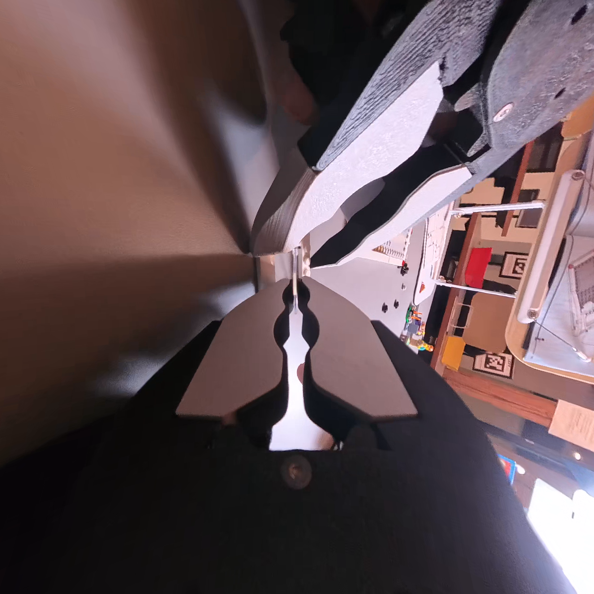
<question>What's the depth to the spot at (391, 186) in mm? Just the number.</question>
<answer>121</answer>
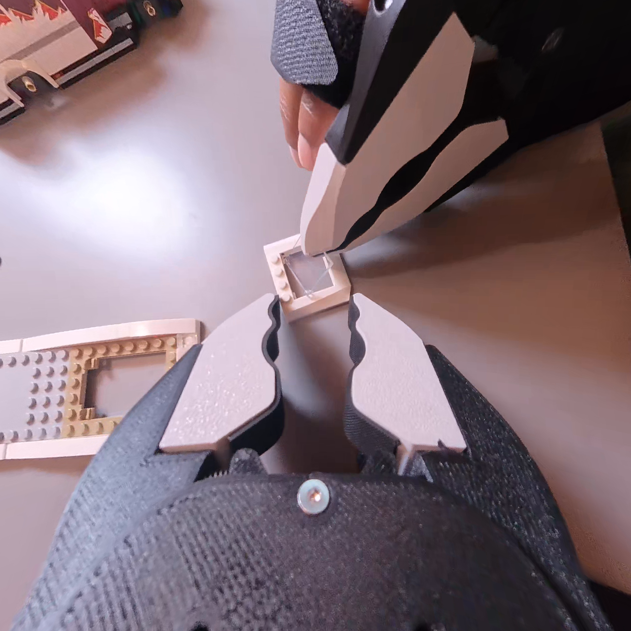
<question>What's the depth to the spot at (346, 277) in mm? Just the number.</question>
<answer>148</answer>
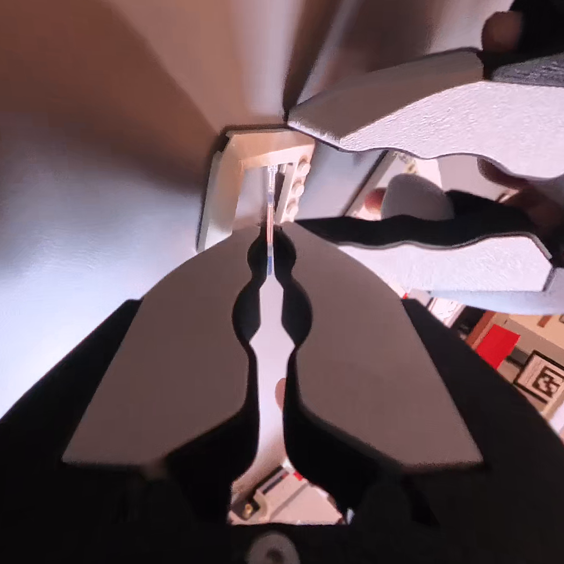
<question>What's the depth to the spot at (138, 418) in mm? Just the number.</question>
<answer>71</answer>
